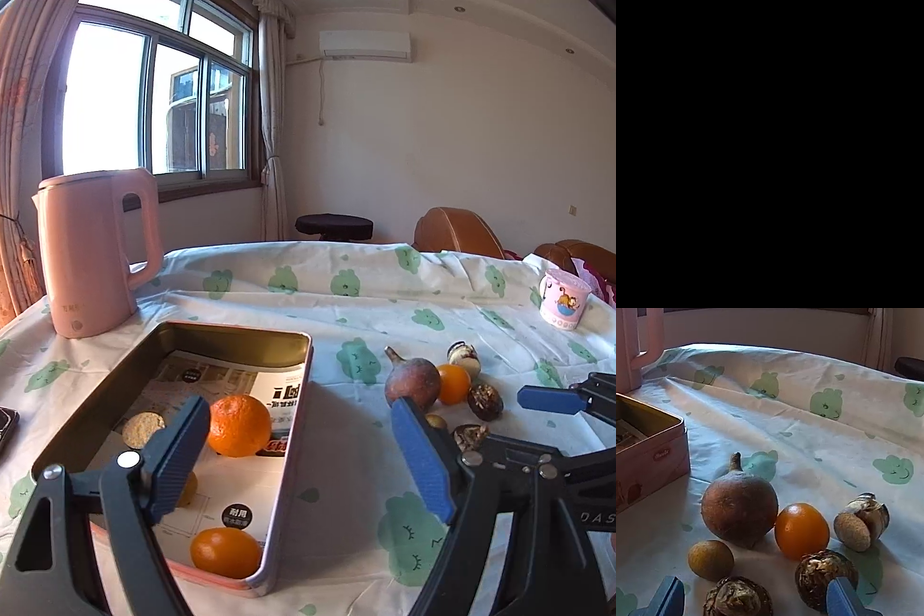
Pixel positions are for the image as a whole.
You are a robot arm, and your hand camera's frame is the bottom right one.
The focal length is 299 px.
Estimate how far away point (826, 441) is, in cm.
31.9
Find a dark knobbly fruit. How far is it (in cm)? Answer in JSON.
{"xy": [738, 613], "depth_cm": 13.9}
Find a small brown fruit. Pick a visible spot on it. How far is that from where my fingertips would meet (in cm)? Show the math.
Where the fingertips would meet: at (756, 586), depth ≈ 12.9 cm
Small brown fruit: at (710, 559), depth ≈ 16.7 cm
Ahead = object depth − fingertip depth = 16.7 − 12.9 = 3.8 cm
Right of the fingertips ≈ -2.6 cm
Down from the fingertips ≈ -0.5 cm
Distance = √(ahead² + right² + down²) = √(3.8² + (-2.6)² + (-0.5)²) = 4.6 cm
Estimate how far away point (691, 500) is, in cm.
23.4
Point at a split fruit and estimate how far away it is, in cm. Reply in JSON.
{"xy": [862, 522], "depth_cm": 18.1}
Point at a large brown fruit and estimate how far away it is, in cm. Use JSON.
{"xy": [739, 505], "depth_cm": 17.5}
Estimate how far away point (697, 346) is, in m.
0.47
